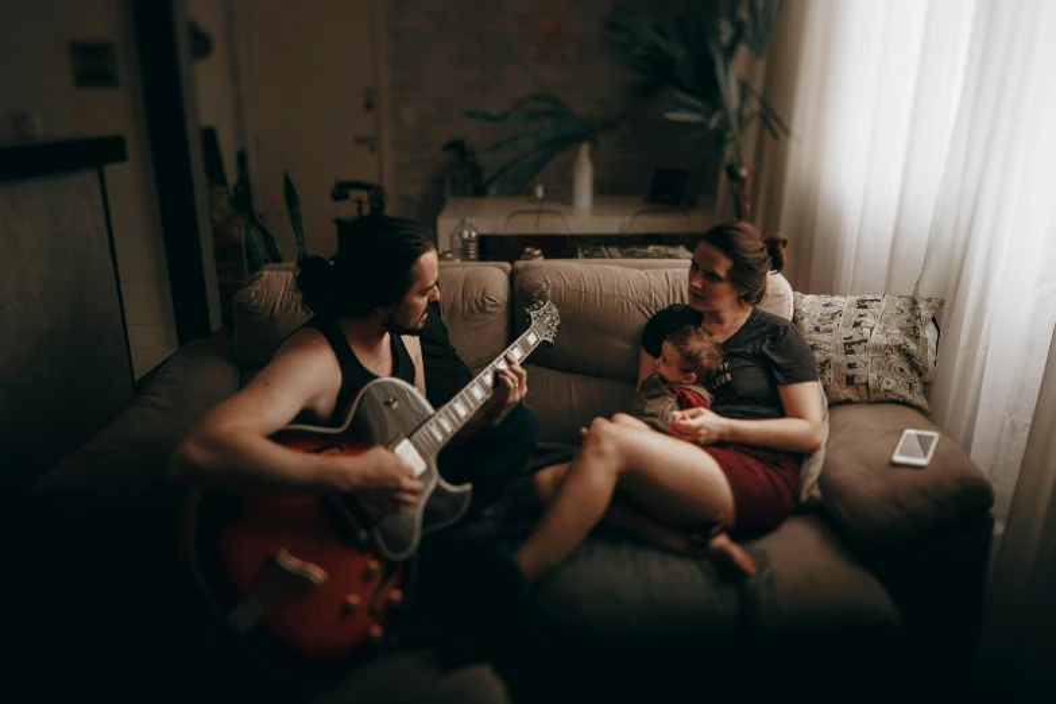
* **sensor-to-patterned throw pillow distance:** 273 cm
* **sensor-to-red electric guitar at (339, 537) distance:** 194 cm
* **sensor-to-point at (1028, 584) distance:** 269 cm
* **sensor-to-couch cushion at (714, 615) distance:** 212 cm
